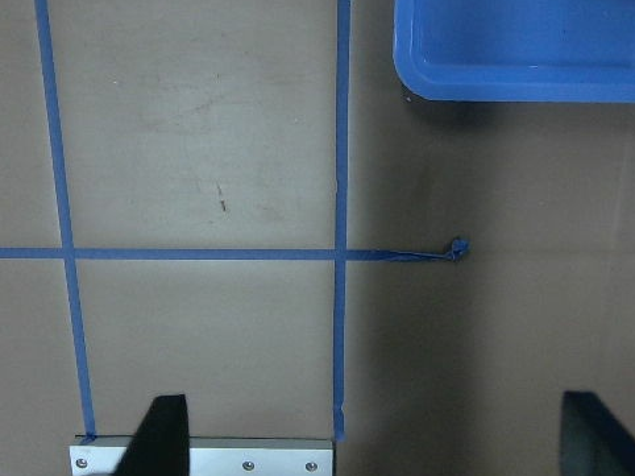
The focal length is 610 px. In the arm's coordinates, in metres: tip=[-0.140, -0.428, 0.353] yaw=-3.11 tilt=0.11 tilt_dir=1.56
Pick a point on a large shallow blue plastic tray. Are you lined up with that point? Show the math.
Large shallow blue plastic tray: pixel (498, 19)
Spot straight below the gripper: (349, 152)
Offset right in the image ≈ 0.118 m
Offset up in the image ≈ 0.105 m
Image right, in the arm's axes = (cos(yaw), sin(yaw)) = (cos(-3.11), sin(-3.11)) = (-1.000, -0.032)
Image up, in the arm's axes = (-sin(yaw), cos(yaw)) = (0.032, -1.000)
Move = offset right × image right + offset up × image up = 0.118 × (-1.000, -0.032) + 0.105 × (0.032, -1.000) = (-0.115, -0.109) m
Goal = tip + move = (-0.140, -0.428) + (-0.115, -0.109) = (-0.255, -0.537) m
Length of the move = √((-0.115)² + (-0.109)²) = 0.158 m
Lined up (within 0.02 m)? 0.158 ≥ 0.02, so no
